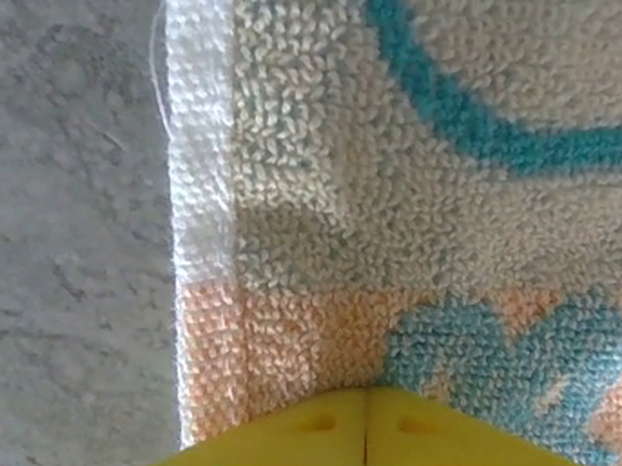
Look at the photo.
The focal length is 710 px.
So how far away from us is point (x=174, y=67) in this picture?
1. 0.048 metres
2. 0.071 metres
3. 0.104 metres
2.
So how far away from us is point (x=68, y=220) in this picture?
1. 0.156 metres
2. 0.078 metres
2.
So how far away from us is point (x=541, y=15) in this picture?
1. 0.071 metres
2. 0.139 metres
1.
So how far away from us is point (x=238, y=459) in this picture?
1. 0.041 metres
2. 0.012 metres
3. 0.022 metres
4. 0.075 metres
4.
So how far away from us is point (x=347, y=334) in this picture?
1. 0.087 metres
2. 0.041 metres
1.
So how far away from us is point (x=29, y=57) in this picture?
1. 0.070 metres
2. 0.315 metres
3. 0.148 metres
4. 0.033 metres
1.
